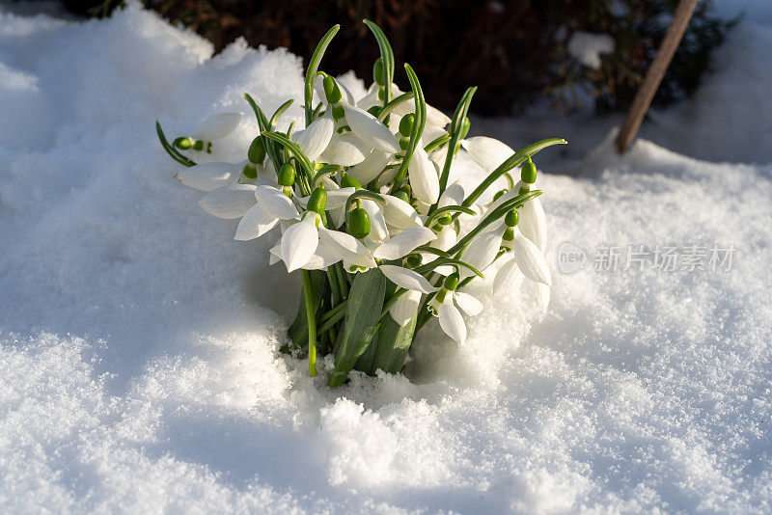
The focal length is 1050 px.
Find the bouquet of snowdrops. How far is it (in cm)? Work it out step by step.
Location: (373, 211)
Edge pixels: (156, 124), (547, 286)
Apparent size = √((547 − 156)² + (286 − 124)²) = 423 px
Actual size ≈ 14.7 cm
Depth = focal length × actual size / apparent size = 1050 × 14.7 / 423 = 36.5 cm
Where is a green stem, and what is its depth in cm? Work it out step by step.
Location: (310, 324)
Edge pixels: (306, 270), (314, 376)
Apparent size = √((314 − 306)² + (376 − 270)²) = 106 px
Actual size ≈ 3.9 cm
Depth = focal length × actual size / apparent size = 1050 × 3.9 / 106 = 38.6 cm
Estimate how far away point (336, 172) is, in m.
0.362
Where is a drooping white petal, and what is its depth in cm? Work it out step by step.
Location: (209, 175)
Edge pixels: (176, 178), (240, 171)
Apparent size = √((240 − 176)² + (178 − 171)²) = 64 px
Actual size ≈ 2.4 cm
Depth = focal length × actual size / apparent size = 1050 × 2.4 / 64 = 39.4 cm
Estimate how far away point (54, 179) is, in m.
0.459
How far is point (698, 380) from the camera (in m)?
0.405
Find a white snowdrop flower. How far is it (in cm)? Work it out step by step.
Location: (313, 261)
Edge pixels: (270, 251), (340, 259)
Apparent size = √((340 − 270)² + (259 − 251)²) = 70 px
Actual size ≈ 2.3 cm
Depth = focal length × actual size / apparent size = 1050 × 2.3 / 70 = 34.5 cm
